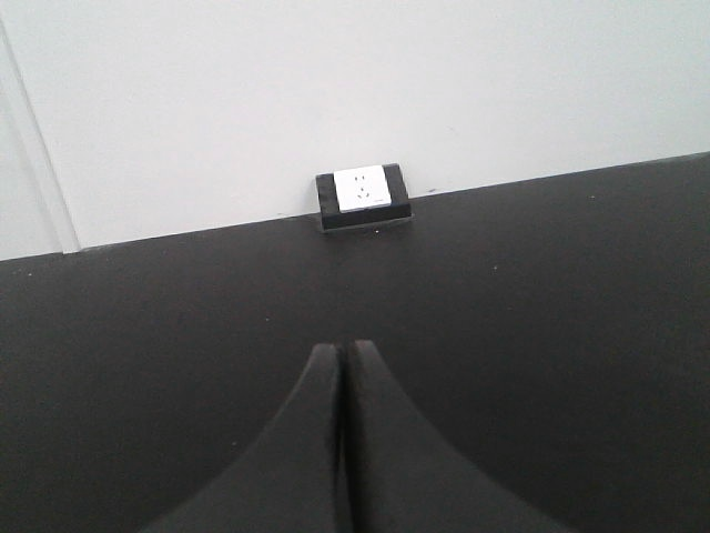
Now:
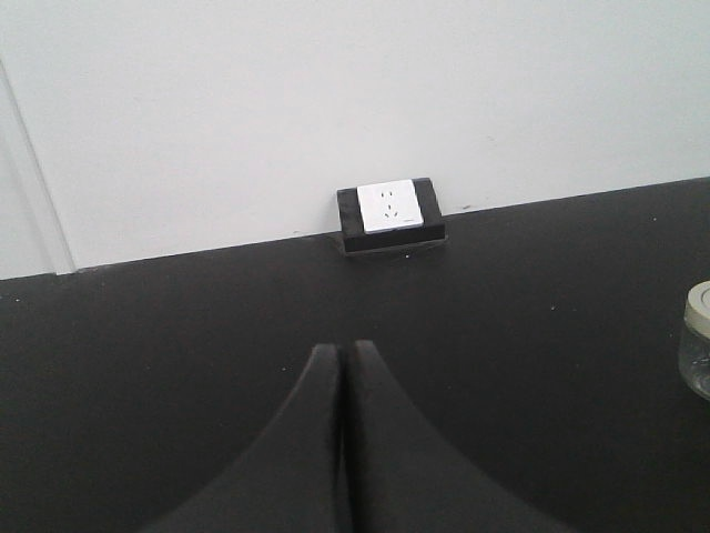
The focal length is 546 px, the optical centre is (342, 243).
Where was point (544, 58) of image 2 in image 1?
[495, 57]
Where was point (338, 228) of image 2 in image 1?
[317, 209]
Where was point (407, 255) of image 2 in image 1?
[377, 231]
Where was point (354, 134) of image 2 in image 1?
[330, 126]
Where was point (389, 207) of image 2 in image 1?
[362, 189]
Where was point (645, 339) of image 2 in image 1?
[566, 288]
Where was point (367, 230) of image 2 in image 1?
[342, 209]
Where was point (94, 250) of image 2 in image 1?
[98, 231]
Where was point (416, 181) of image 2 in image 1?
[386, 166]
